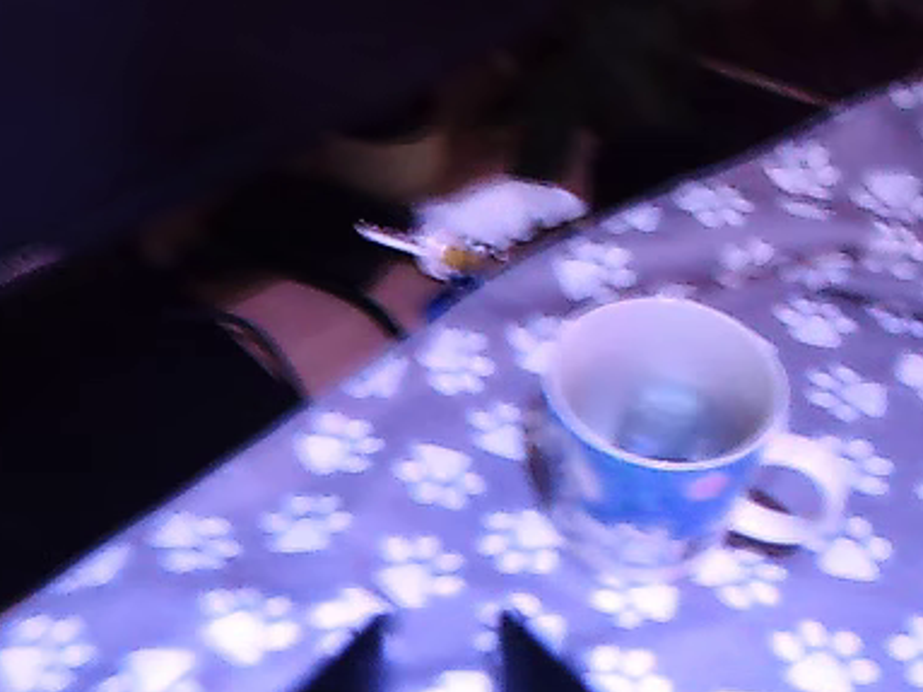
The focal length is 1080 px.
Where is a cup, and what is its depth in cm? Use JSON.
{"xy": [663, 413], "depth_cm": 43.1}
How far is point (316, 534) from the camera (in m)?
0.427
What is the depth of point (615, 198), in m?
0.569
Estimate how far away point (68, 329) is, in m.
0.509
